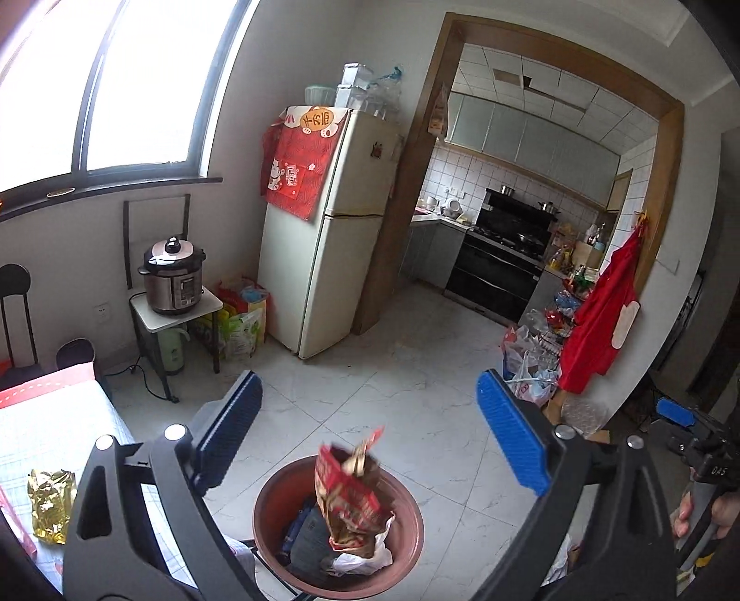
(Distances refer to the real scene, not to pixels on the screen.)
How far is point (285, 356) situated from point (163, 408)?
2.573 ft

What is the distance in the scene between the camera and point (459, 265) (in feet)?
9.59

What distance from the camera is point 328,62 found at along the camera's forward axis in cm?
132.9

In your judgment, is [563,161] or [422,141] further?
[563,161]

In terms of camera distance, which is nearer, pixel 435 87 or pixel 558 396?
pixel 435 87

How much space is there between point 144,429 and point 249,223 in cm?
126.1

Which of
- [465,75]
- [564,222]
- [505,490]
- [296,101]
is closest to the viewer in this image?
[505,490]

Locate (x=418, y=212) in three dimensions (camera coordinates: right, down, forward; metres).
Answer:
(0.502, -0.880, 2.855)

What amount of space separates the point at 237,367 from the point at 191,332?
34.3 cm

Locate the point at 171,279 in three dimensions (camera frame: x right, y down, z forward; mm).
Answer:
(-753, -64, 886)

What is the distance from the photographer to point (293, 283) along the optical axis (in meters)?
1.46

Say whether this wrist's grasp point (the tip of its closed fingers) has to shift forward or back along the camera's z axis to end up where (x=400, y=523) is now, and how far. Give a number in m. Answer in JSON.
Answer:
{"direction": "forward", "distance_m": 0.233}

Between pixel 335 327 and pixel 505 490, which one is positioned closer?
pixel 505 490

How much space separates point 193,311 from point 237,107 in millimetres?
1020

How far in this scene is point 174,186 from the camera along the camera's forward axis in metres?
1.03

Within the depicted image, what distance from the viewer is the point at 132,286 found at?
1030mm

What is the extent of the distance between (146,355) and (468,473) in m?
1.76

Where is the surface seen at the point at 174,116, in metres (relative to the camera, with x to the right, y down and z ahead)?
(-0.984, -0.903, 0.953)

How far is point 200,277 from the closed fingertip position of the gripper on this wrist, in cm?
116.0

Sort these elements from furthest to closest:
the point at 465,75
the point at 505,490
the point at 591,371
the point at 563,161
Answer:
the point at 563,161
the point at 465,75
the point at 591,371
the point at 505,490

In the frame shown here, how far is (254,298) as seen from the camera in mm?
1508

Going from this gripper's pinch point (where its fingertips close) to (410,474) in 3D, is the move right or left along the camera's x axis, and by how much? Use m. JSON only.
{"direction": "right", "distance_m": 0.179}

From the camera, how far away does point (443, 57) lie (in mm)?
1194

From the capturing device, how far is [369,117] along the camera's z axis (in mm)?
1090

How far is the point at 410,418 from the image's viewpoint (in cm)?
143.3

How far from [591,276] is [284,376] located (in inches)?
91.90

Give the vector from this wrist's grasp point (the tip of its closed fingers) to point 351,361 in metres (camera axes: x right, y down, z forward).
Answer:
(-0.120, 0.365, 1.601)
